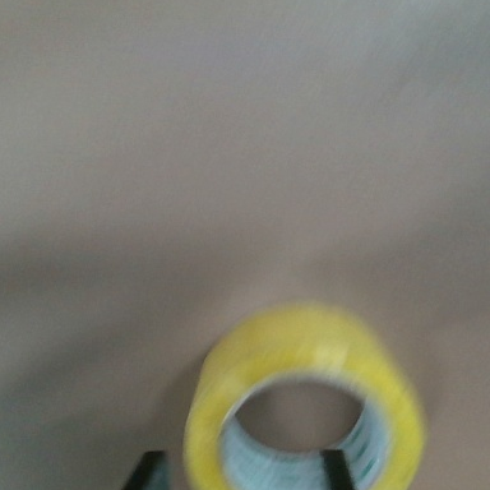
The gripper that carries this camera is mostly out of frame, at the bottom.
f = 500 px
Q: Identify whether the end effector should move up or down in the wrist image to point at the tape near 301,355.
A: up
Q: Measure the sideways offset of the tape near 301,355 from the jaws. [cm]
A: 2.1 cm to the right
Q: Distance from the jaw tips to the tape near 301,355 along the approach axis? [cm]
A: 4.2 cm
